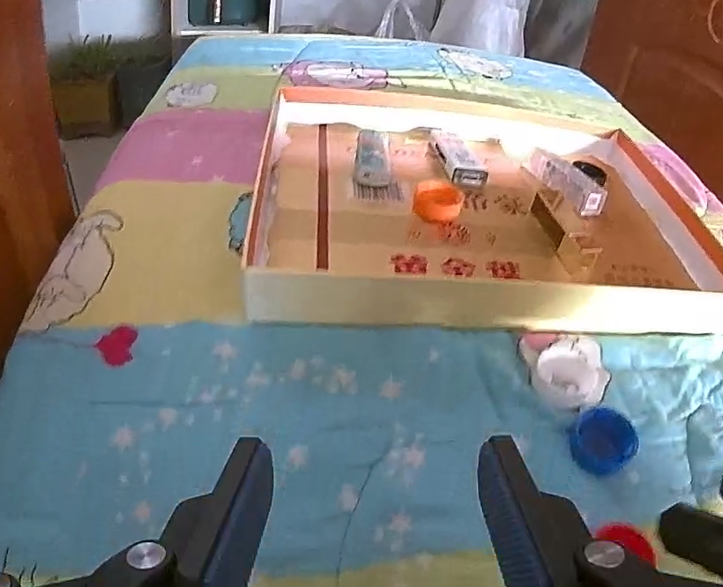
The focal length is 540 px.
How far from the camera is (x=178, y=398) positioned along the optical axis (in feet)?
0.707

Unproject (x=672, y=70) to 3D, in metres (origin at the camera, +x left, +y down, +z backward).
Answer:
(-0.549, -0.405, -0.792)

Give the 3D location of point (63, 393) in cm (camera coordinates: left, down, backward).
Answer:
(13.0, 4.2, -20.8)

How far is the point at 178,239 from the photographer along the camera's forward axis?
294 millimetres

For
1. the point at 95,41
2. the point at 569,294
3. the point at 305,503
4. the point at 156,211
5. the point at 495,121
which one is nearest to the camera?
the point at 305,503

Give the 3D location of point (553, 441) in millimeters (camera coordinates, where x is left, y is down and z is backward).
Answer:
(-83, 64, -220)

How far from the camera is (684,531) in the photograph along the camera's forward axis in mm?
142

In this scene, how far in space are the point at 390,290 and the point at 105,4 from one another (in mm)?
2001

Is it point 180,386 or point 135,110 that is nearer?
point 180,386

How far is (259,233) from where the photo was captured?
28.3 centimetres

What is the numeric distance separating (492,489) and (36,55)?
0.963ft

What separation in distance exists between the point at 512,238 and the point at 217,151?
0.217 meters

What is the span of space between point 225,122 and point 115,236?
16.9 centimetres

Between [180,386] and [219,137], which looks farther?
[219,137]

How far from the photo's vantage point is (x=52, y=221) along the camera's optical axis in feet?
0.906

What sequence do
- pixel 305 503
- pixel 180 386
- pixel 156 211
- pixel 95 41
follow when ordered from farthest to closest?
pixel 95 41, pixel 156 211, pixel 180 386, pixel 305 503

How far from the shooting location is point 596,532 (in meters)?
0.186

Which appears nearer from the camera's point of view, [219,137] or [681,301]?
[681,301]

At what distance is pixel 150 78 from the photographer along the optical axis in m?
1.681

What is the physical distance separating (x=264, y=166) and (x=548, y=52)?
1573 mm

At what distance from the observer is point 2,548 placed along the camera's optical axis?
15.1 centimetres

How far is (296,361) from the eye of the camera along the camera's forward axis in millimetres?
239

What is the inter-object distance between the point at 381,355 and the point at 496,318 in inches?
2.43
